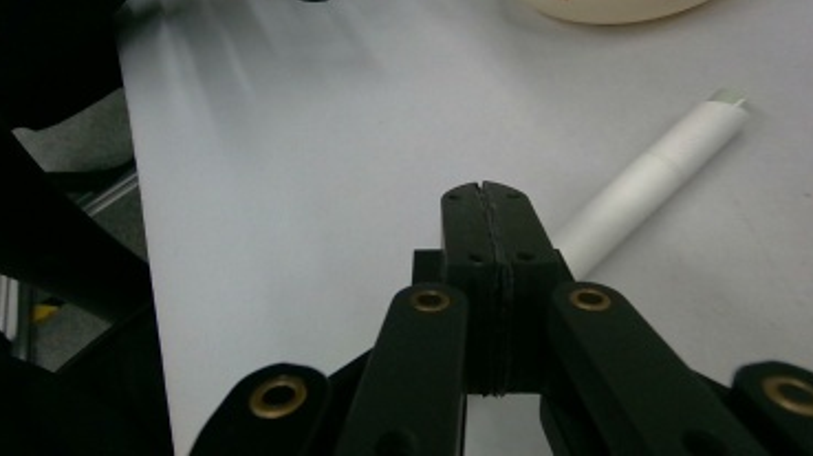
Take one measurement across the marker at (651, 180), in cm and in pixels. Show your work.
Actual size ≈ 1.3 cm
Edge pixels: (634, 162), (669, 199)
Apparent size = √((669 - 634)² + (199 - 162)²) = 51 px
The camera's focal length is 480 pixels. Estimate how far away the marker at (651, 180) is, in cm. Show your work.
Depth = focal length × actual size / apparent size = 480 × 1.3 / 51 = 12.2 cm
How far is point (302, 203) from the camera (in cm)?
16.6
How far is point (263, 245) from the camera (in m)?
0.162
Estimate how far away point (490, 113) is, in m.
0.161
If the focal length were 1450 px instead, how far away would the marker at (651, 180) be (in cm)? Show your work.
Depth = focal length × actual size / apparent size = 1450 × 1.3 / 51 = 37.0 cm
